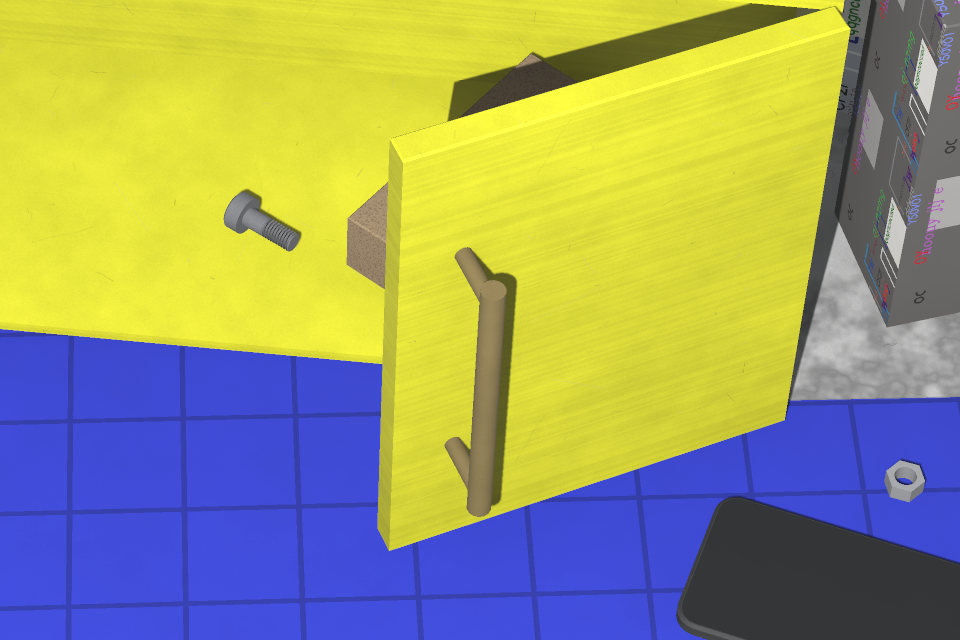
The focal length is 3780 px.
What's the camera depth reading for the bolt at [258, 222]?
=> 1.82 m
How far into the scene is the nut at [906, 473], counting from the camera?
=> 1.76 m
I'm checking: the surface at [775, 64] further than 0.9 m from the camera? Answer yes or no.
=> yes
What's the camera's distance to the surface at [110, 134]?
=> 1.87 m
